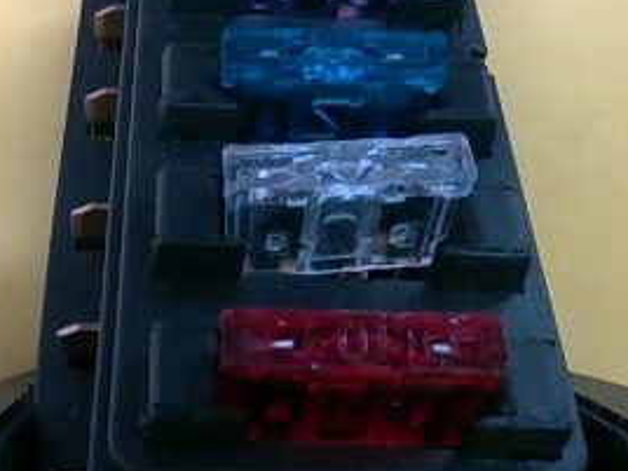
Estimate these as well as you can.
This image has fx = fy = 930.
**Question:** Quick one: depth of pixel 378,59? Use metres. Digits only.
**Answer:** 0.096

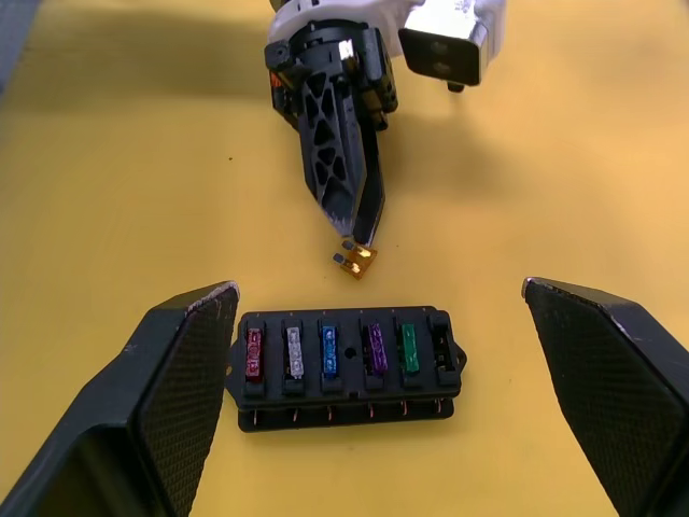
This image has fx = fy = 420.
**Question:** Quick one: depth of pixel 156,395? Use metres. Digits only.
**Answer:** 0.061

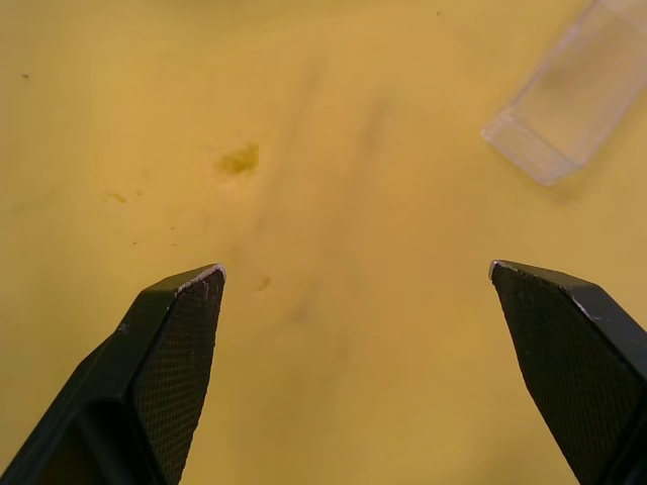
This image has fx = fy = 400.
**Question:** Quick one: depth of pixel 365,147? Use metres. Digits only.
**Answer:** 0.154

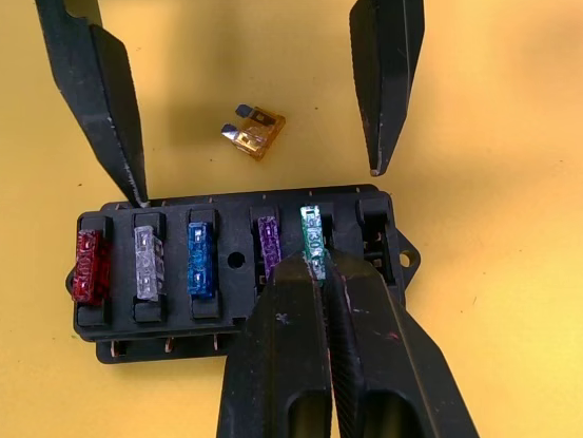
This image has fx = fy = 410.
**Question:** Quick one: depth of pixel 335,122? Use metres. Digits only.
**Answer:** 0.152

